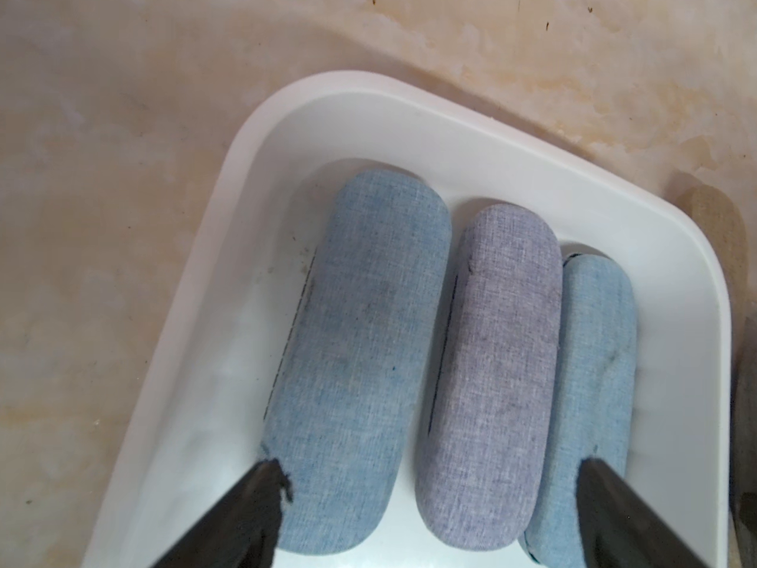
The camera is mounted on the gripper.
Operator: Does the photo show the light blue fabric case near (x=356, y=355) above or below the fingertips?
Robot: In the photo, the light blue fabric case near (x=356, y=355) is above the fingertips.
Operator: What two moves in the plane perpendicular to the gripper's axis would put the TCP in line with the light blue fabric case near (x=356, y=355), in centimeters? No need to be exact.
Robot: Shift 3 cm to the left and 2 cm down.
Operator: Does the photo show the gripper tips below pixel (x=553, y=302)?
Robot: Yes.
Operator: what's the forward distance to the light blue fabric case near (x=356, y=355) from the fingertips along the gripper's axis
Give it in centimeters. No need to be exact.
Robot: Looks like 7 cm.
